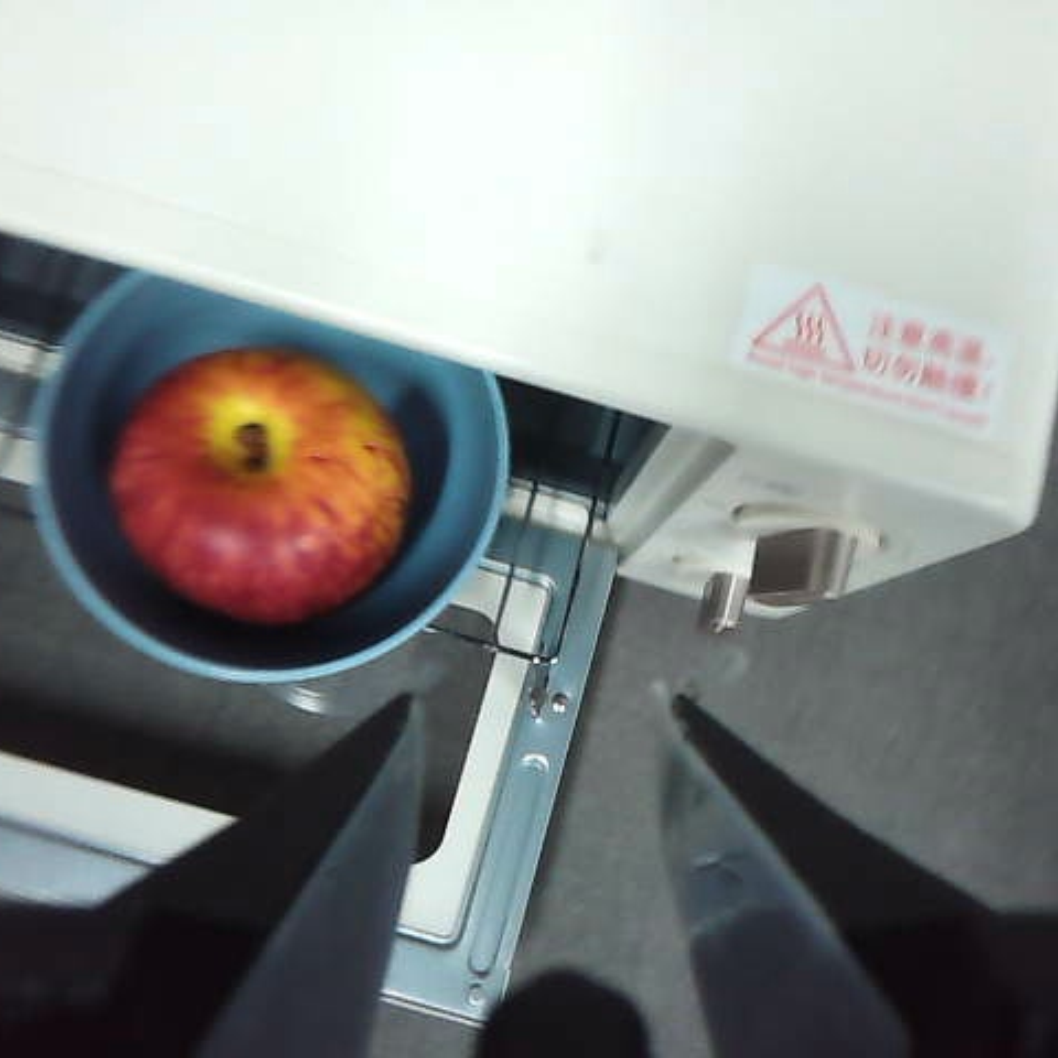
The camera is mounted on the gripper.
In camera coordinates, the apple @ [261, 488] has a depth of 24 cm.
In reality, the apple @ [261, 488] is 7 cm wide.
